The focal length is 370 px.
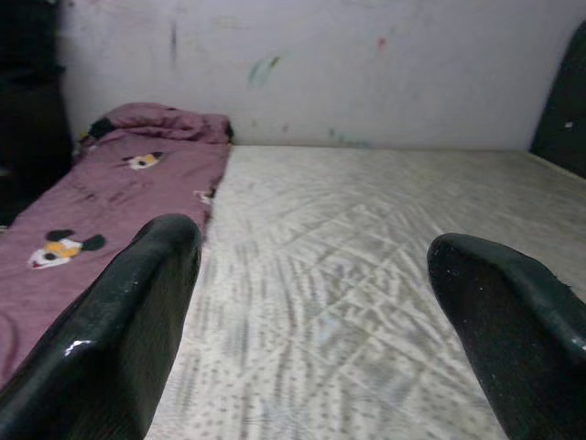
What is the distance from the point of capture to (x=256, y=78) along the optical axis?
4.384ft

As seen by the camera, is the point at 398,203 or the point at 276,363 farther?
the point at 398,203

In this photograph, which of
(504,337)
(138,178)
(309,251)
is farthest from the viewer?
(138,178)

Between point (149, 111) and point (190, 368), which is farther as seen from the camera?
point (149, 111)

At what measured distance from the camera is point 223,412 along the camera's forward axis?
473 millimetres

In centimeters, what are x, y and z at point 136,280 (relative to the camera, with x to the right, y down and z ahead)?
(-2.9, 1.1, 6.7)

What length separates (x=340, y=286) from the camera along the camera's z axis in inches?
27.72

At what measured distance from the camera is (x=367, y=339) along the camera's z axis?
592mm

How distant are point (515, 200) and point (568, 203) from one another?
0.162 meters

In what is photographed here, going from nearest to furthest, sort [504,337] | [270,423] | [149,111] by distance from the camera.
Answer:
[504,337] < [270,423] < [149,111]

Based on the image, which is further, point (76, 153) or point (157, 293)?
point (76, 153)

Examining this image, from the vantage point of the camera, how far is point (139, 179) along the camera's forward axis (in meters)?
1.023

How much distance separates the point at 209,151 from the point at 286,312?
0.746 m

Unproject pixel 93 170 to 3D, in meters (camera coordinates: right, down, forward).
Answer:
(-0.574, -0.141, 1.055)

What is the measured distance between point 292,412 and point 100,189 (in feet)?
2.508

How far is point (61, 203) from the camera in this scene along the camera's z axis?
2.939ft

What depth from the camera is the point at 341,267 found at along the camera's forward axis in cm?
76.0

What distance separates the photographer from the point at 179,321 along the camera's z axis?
0.090 meters

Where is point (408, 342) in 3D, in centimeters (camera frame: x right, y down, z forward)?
(18.1, 19.5, 58.9)

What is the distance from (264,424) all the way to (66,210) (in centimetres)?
70.2

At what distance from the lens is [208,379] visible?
513 millimetres

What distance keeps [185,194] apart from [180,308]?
0.897 m

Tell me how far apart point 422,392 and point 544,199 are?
913 mm
